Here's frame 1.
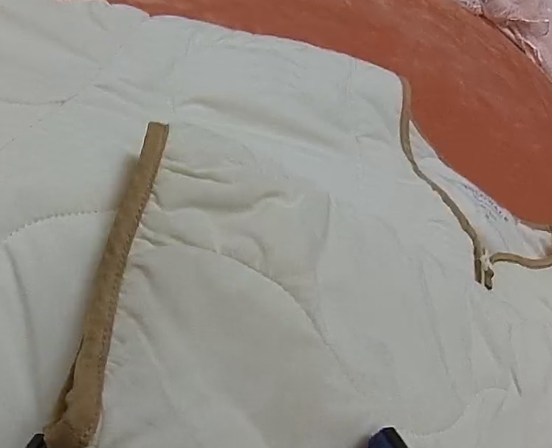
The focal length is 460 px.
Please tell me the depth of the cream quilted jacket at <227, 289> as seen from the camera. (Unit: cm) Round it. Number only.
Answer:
12
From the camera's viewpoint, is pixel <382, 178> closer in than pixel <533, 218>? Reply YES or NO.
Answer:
YES
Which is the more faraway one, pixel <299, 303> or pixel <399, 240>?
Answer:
pixel <399, 240>
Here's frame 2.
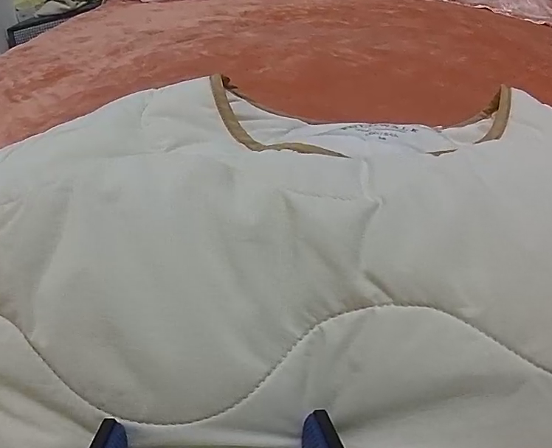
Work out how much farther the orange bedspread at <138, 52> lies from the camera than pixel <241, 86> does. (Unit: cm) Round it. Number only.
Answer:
14
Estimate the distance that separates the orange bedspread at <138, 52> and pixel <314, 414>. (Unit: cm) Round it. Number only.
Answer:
51
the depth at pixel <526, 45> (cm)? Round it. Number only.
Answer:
60
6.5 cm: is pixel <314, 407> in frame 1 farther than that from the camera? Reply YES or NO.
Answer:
YES
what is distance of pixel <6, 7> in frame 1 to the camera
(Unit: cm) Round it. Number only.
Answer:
18
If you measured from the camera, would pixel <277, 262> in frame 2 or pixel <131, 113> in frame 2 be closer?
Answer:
pixel <277, 262> in frame 2
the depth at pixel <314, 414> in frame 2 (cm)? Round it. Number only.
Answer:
10
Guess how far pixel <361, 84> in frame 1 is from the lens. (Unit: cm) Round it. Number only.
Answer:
26
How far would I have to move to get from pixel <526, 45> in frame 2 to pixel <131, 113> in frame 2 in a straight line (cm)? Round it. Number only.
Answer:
64
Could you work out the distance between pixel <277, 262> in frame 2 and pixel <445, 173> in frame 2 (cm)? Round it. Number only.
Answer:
7
